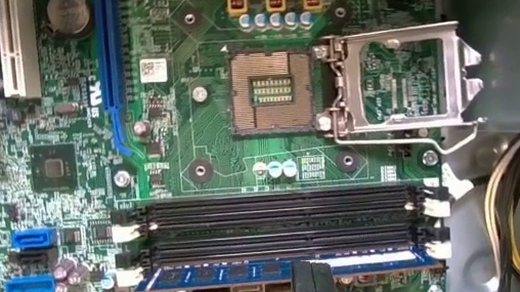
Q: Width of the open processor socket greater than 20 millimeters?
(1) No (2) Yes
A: 2
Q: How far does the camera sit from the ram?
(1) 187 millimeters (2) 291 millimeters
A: 1
